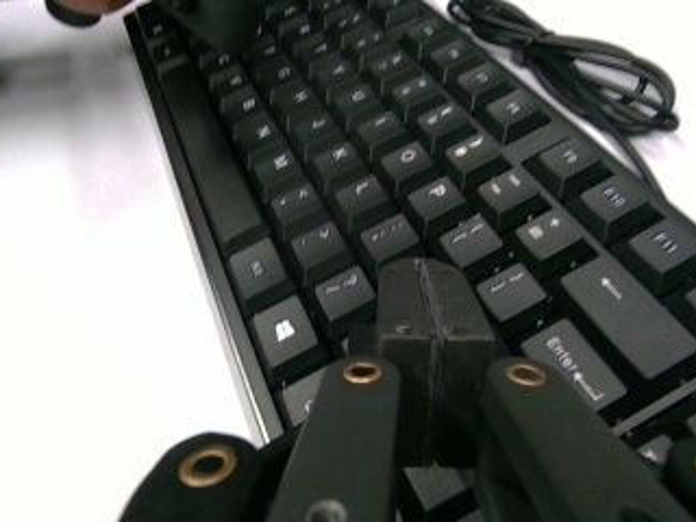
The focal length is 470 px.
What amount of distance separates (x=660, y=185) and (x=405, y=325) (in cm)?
11.9

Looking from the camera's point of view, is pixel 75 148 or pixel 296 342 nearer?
pixel 296 342

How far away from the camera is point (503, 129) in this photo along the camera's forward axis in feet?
0.502

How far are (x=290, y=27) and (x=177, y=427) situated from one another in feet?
0.568

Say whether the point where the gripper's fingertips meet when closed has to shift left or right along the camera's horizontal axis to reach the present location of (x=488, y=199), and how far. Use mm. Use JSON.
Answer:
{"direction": "right", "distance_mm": 28}

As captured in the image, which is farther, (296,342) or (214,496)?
(296,342)

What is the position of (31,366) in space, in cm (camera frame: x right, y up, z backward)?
(-10.5, -3.5, -16.2)

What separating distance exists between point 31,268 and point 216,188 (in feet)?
0.274

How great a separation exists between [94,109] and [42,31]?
0.109 meters

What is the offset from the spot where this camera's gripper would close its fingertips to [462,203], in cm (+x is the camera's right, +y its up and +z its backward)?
(2.0, 2.4, -2.8)

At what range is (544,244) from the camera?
0.126 m

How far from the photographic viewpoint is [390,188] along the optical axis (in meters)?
0.154

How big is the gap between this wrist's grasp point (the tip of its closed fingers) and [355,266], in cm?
2.8

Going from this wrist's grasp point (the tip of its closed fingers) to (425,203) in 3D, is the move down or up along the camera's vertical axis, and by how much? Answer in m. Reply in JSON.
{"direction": "up", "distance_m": 0.024}

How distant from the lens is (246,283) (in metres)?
0.143

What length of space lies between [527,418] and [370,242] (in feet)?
0.282

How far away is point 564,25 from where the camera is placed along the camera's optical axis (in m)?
0.210

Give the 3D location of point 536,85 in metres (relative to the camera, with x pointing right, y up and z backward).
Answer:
(0.078, 0.073, -0.193)

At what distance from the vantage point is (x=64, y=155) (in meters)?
0.225

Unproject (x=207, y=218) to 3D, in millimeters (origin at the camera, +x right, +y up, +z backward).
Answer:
(-49, 15, -168)

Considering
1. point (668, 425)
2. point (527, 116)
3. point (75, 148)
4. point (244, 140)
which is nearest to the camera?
point (668, 425)

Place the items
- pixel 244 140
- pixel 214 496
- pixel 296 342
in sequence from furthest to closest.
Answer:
1. pixel 244 140
2. pixel 296 342
3. pixel 214 496

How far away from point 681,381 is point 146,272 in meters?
0.166

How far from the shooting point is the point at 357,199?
150 mm

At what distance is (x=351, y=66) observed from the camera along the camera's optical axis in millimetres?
188

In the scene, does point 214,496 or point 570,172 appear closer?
point 214,496

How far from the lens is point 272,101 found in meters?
0.189
